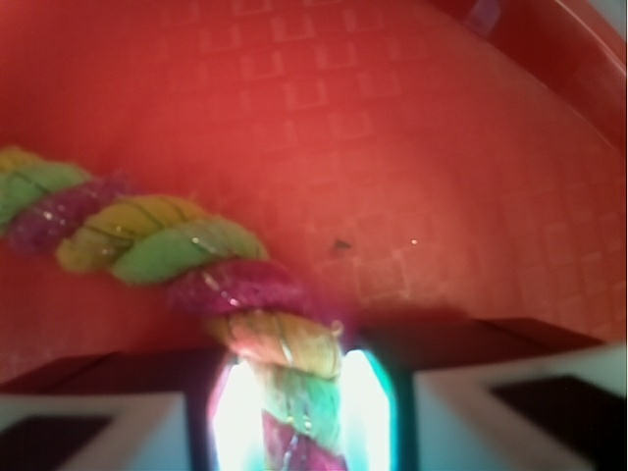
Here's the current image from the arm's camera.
[INFO] camera-to-point at (288, 149) distance: 7.1 centimeters
[INFO] camera-to-point at (122, 109) distance: 7.0 centimeters
[INFO] d(the point at (288, 149), the point at (334, 204)): 1.6 centimeters
[INFO] depth at the point at (360, 257): 7.1 centimeters
[INFO] depth of the point at (133, 151): 6.9 centimeters
[INFO] Euclidean distance the point at (125, 32) to the point at (133, 151): 2.9 centimeters
